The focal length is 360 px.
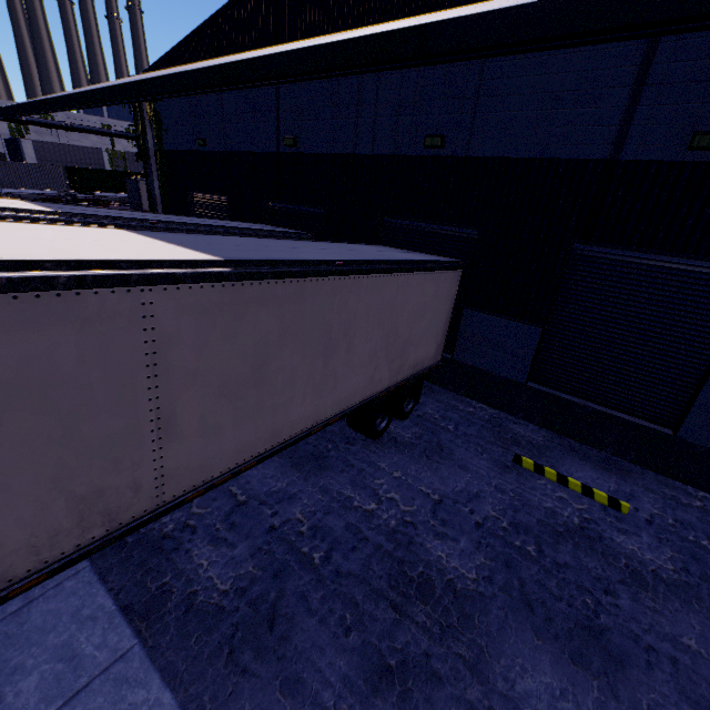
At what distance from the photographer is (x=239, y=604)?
4.54 m

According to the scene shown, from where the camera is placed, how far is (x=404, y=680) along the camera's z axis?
4000 mm

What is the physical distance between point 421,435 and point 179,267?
22.3 ft

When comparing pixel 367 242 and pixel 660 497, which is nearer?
pixel 660 497

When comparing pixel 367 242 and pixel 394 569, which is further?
pixel 367 242

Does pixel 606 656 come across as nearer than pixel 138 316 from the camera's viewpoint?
No

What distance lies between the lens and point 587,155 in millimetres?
6949

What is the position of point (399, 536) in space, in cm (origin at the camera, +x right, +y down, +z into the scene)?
(73, 297, 580)

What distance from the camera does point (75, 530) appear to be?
10.9ft

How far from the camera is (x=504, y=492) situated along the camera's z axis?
7.10 meters

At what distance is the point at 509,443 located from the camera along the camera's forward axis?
28.8ft

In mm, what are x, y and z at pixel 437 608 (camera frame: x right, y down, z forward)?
(1116, 3422, 4793)

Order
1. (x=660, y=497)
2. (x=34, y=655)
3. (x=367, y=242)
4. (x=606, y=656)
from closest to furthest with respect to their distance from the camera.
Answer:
(x=34, y=655) → (x=606, y=656) → (x=660, y=497) → (x=367, y=242)

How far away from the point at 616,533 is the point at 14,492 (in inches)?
337

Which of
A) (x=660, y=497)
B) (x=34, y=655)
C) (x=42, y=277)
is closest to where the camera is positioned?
(x=42, y=277)

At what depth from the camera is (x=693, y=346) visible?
6965 mm

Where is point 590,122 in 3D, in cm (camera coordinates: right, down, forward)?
(450, -444, 678)

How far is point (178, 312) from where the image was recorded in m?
3.42

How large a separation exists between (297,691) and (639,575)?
549 cm

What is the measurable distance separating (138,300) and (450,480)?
6.40 metres

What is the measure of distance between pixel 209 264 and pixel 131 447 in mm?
1959

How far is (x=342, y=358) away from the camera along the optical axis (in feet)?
19.5

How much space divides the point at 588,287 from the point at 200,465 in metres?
8.25
